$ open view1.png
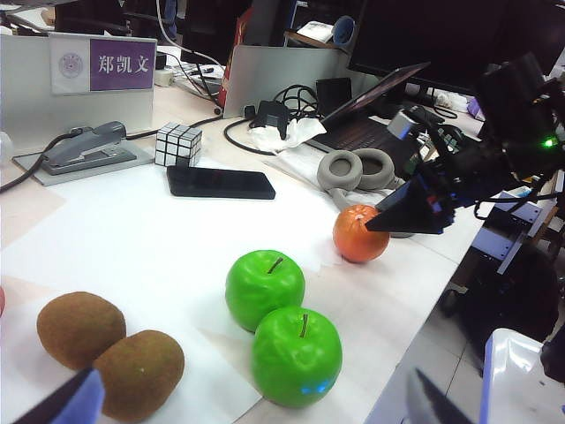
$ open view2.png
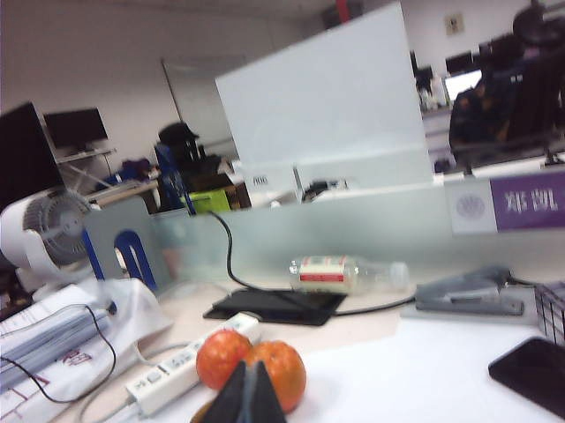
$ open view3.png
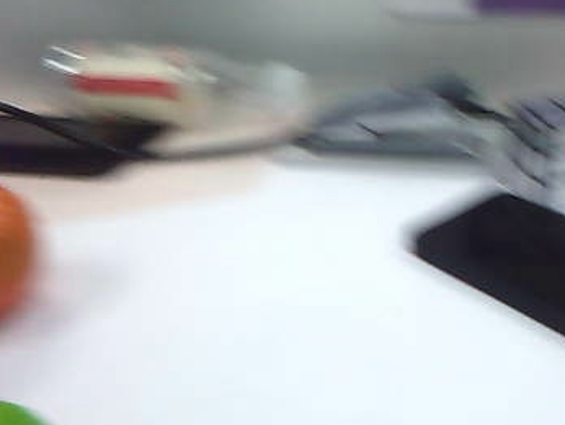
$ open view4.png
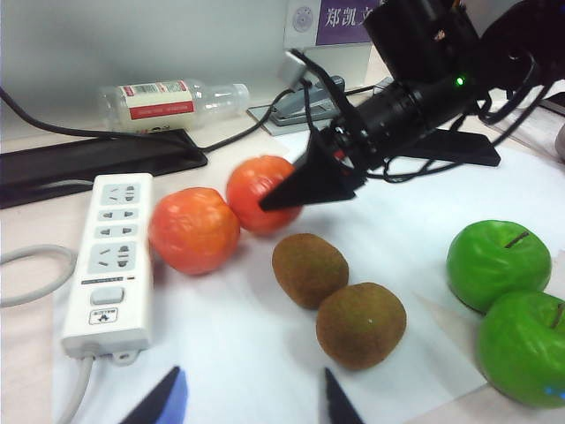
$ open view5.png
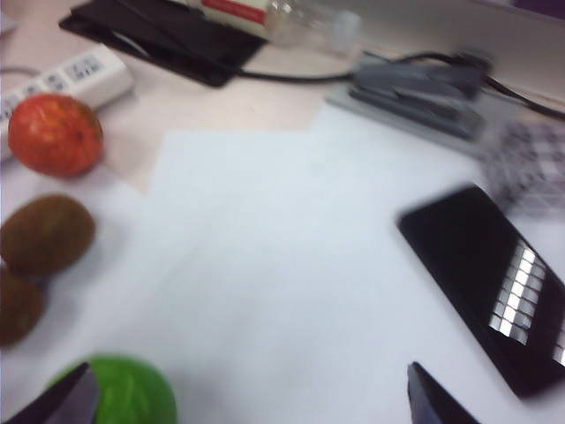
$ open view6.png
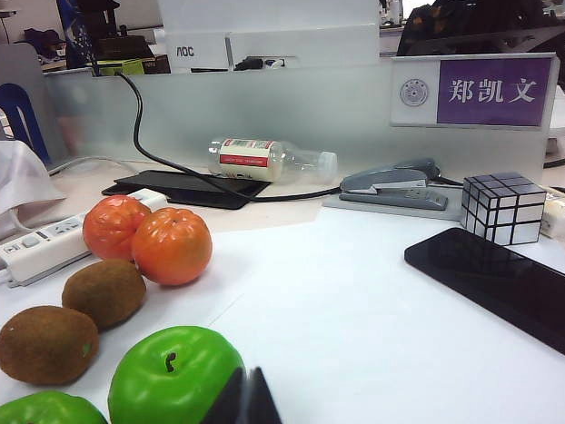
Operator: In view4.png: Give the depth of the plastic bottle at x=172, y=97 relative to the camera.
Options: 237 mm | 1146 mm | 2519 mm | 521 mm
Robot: 521 mm
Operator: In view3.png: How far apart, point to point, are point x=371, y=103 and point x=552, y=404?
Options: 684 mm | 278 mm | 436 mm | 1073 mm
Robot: 278 mm
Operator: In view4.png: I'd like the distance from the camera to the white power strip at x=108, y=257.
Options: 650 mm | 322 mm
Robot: 322 mm
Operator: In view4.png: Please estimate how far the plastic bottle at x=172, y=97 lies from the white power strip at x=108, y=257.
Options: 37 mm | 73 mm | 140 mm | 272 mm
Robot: 272 mm
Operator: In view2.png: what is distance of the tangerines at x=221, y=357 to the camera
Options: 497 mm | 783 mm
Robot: 497 mm
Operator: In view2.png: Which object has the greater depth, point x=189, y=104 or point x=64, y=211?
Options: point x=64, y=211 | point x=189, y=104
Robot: point x=189, y=104
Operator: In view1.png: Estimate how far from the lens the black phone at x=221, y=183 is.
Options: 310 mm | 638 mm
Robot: 638 mm
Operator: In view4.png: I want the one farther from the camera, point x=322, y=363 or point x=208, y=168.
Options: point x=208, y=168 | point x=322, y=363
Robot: point x=208, y=168
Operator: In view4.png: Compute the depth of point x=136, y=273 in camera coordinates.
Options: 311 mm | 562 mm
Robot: 311 mm
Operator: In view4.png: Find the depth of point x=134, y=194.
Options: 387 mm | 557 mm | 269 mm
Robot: 387 mm
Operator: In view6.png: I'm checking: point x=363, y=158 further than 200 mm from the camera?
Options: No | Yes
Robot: Yes
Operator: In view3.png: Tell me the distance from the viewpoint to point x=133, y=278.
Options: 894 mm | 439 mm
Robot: 439 mm
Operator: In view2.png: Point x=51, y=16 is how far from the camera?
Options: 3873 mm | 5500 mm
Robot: 3873 mm
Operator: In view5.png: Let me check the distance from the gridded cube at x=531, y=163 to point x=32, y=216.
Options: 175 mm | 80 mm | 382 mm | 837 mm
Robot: 382 mm
